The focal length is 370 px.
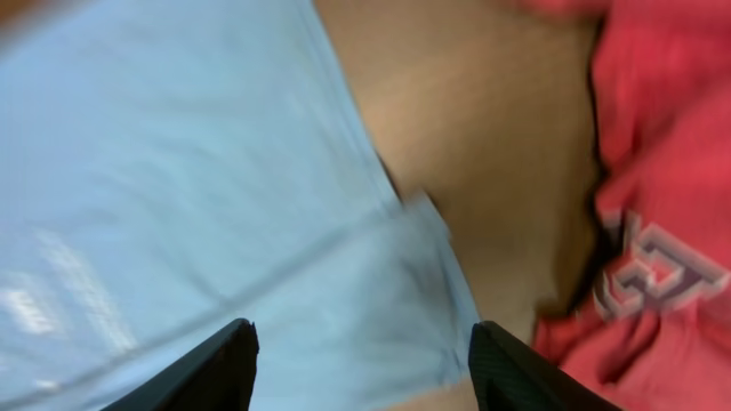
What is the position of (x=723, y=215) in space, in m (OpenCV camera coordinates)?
(0.158, 0.005, 0.160)

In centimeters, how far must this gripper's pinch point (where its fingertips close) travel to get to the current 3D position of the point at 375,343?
17.6

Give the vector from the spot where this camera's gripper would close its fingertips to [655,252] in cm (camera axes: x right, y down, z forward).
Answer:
(13.6, -1.2, 7.5)

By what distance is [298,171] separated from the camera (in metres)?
0.25

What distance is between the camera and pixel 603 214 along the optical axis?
0.642ft

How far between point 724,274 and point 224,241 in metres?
0.28

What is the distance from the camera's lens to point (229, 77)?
24.3 centimetres

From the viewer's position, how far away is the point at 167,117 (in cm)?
25.4

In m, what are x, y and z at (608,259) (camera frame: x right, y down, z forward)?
(0.152, 0.034, 0.227)

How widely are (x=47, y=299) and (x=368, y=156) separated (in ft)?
0.93

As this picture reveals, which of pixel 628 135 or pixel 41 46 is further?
pixel 41 46

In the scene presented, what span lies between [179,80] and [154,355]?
8.27 inches

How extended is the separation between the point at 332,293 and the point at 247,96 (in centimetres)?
14.5

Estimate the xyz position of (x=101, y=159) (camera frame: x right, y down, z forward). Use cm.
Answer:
(-19.0, -3.3, 26.7)

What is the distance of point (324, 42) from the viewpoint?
0.23 meters

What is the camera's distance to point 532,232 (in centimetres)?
23.1

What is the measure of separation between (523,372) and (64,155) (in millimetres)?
329

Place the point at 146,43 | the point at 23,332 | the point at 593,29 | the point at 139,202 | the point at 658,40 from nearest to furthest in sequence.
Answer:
the point at 658,40
the point at 593,29
the point at 146,43
the point at 139,202
the point at 23,332

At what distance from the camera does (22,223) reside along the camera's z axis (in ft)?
0.94

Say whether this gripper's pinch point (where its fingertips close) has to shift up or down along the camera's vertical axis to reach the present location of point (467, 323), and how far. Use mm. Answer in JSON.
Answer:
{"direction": "down", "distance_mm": 45}

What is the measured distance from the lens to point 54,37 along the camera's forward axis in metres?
0.26

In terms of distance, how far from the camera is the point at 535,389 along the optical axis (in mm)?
62

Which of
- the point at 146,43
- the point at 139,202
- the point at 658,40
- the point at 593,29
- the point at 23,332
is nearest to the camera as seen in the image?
the point at 658,40

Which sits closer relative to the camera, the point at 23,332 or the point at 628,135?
the point at 628,135

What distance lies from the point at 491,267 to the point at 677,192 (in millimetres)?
104

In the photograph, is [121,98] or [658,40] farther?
[121,98]

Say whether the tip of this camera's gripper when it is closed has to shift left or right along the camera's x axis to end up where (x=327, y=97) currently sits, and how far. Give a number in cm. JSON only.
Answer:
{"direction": "left", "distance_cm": 2.2}
